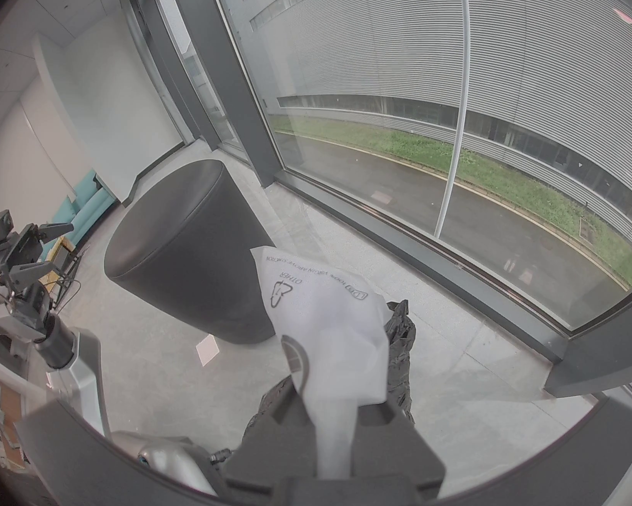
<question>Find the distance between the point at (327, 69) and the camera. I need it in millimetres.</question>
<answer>412 millimetres.</answer>
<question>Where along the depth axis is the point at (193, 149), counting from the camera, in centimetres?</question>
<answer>225.4 centimetres.</answer>
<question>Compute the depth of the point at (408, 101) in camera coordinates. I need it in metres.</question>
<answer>0.337 metres.</answer>
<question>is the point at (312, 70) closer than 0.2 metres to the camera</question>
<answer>No.</answer>
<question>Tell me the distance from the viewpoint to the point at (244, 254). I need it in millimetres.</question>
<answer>381 millimetres.</answer>
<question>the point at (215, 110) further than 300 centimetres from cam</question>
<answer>No.</answer>
